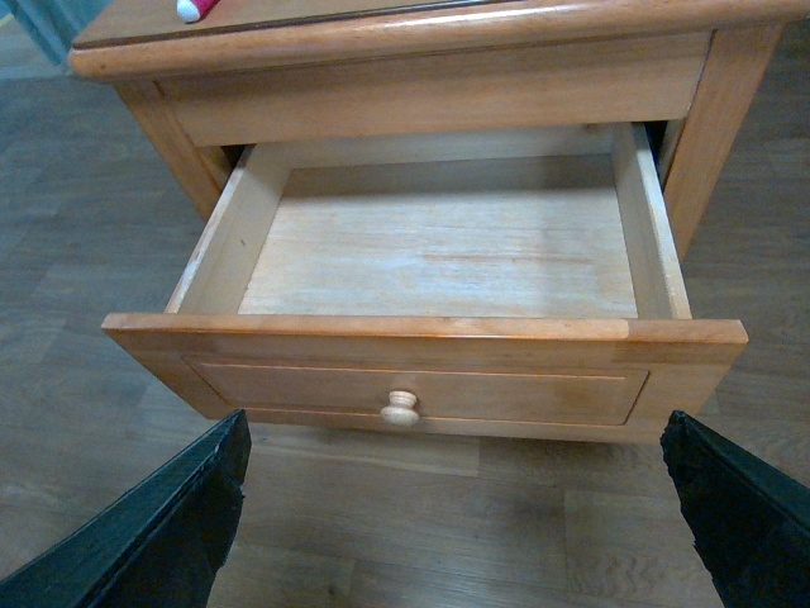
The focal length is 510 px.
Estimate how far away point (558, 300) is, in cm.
40.9
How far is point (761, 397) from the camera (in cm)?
63.6
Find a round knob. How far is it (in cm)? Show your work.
Position in the image: (401, 407)
Opposite edges: (400, 392), (400, 426)
Span in pixels = 426 − 392 = 34 px
Real span ≈ 2.2 cm
Depth = focal length × real span / span in pixels = 510 × 2.2 / 34 = 33.0 cm
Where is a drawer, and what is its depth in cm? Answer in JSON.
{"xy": [429, 332], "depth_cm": 28.3}
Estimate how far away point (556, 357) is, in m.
0.28
